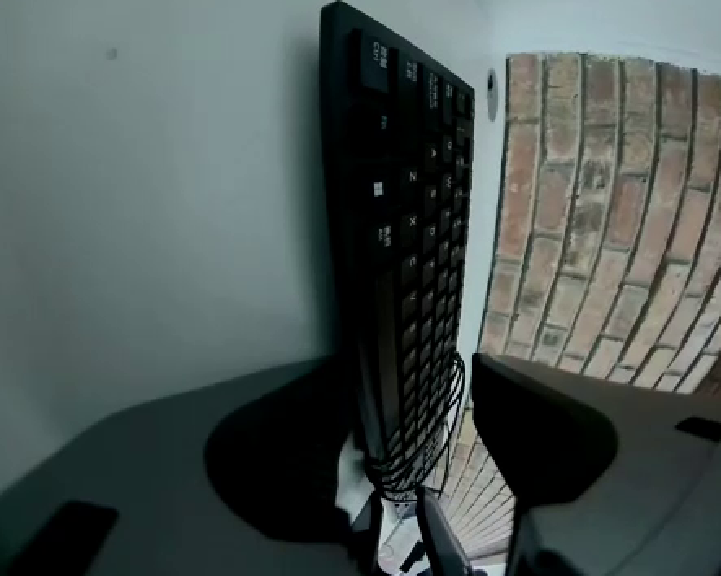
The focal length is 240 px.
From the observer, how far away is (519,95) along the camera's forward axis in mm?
226

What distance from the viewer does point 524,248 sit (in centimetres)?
33.3

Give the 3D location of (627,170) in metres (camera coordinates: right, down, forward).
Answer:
(0.347, -0.144, 0.180)

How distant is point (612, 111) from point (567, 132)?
7.2cm

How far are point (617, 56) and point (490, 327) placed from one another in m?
0.51

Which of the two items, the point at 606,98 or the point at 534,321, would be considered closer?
the point at 606,98

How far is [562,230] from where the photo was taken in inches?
11.04

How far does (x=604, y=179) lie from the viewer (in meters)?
0.21

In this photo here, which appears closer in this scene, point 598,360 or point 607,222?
point 607,222

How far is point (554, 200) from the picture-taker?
269 mm

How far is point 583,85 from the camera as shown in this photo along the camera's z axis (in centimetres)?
16.4

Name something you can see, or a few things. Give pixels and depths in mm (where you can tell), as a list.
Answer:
- thin black cable [441, 430]
- brick wall [629, 218]: 206 mm

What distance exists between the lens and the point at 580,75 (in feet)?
0.53

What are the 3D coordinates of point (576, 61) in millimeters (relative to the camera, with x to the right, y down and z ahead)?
(268, -289, 152)

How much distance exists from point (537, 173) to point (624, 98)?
16.5 centimetres

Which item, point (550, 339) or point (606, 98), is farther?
point (550, 339)

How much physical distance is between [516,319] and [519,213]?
20.6 cm

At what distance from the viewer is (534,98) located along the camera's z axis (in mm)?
216
